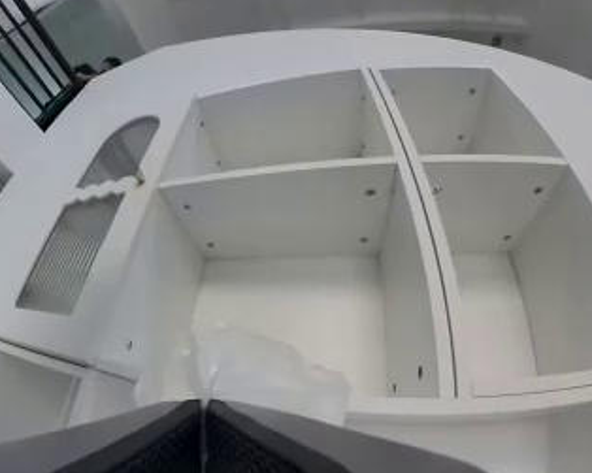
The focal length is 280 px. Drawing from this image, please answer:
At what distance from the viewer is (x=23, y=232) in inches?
34.31

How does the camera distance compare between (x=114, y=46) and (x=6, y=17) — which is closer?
(x=6, y=17)

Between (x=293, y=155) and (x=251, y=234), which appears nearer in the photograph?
(x=251, y=234)

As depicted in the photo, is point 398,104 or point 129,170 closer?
point 129,170

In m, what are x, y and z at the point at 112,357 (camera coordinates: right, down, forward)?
(-0.239, 0.166, 0.308)

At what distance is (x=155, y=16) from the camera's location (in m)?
2.978

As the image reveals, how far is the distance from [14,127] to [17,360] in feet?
6.380

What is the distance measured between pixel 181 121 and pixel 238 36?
160.6 centimetres

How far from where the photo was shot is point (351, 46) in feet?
4.261

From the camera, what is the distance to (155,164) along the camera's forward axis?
0.478 m

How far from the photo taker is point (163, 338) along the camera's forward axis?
1.444 feet

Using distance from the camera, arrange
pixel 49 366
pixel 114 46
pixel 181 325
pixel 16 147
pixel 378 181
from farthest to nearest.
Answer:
pixel 114 46
pixel 16 147
pixel 181 325
pixel 378 181
pixel 49 366

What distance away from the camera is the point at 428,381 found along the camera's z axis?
0.920 feet

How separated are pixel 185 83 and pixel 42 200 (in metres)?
0.982

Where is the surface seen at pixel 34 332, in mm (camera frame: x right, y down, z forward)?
(-377, 145, 290)

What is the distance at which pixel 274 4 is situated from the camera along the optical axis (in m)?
3.381

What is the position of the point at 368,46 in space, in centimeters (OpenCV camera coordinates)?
(38.8, -89.6, 127.8)

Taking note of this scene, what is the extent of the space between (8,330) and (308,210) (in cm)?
55.8

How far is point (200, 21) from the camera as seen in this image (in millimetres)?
3436

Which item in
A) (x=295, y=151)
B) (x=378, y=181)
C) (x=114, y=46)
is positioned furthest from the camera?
(x=114, y=46)

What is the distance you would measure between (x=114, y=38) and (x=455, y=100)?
3.782m

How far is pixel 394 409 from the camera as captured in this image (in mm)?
241

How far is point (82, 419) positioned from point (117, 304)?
0.532 ft
